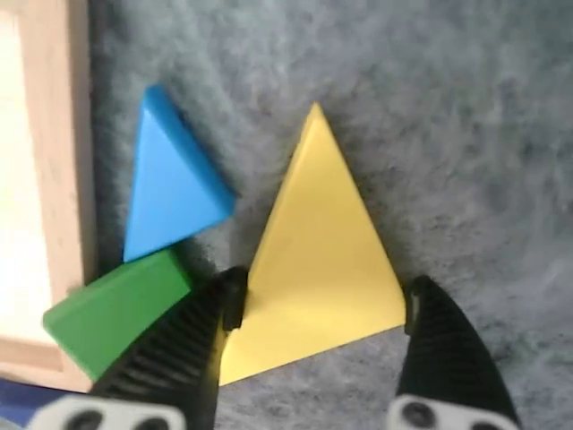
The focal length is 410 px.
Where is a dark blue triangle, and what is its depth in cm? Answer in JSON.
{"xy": [182, 197], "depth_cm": 10.0}
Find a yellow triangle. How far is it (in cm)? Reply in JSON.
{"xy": [325, 291], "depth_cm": 11.3}
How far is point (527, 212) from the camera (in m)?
0.10
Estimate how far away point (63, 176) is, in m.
0.09
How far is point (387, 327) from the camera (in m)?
0.12
